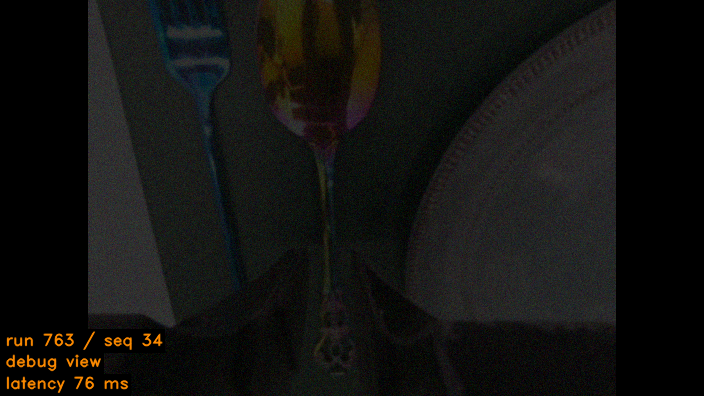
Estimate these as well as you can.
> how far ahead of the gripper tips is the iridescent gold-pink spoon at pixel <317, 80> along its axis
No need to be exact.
Roughly 27 millimetres
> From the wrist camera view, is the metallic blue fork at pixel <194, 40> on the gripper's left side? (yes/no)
Yes
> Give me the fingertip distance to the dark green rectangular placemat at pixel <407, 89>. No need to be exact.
Roughly 74 millimetres
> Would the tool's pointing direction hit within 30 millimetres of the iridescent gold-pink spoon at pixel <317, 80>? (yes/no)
No
